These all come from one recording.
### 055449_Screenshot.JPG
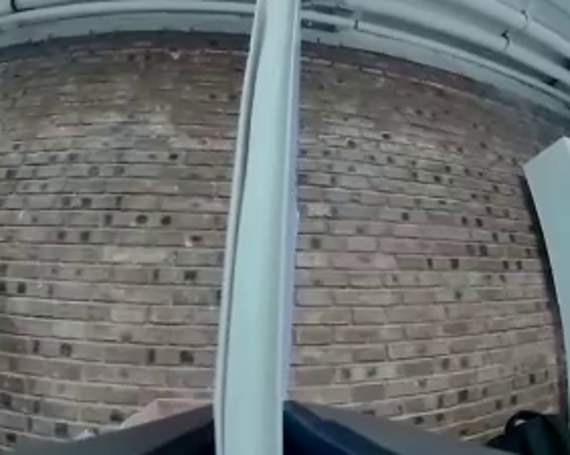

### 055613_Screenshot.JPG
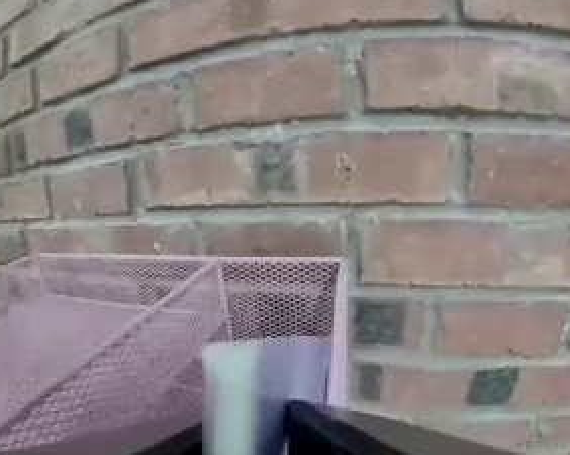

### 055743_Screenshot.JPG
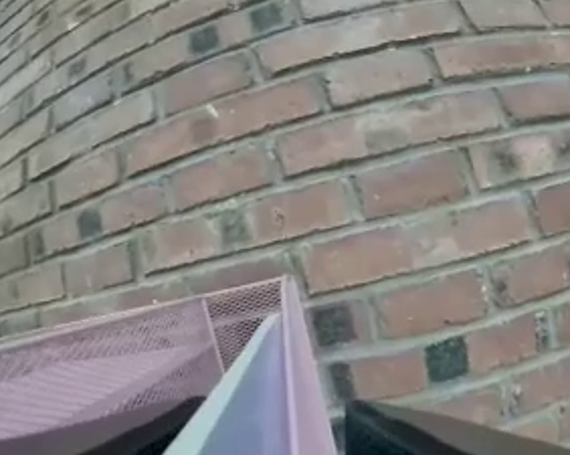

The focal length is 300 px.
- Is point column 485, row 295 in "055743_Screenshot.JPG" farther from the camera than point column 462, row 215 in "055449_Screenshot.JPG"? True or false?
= false
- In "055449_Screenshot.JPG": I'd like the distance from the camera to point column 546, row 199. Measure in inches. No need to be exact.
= 44
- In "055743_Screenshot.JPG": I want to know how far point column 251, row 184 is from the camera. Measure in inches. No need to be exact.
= 12
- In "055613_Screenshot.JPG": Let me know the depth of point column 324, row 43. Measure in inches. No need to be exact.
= 7
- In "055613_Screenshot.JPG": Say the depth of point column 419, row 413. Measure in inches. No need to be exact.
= 9
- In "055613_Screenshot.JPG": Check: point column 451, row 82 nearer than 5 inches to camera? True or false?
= false
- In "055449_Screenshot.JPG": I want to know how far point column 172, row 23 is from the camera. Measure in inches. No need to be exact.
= 50
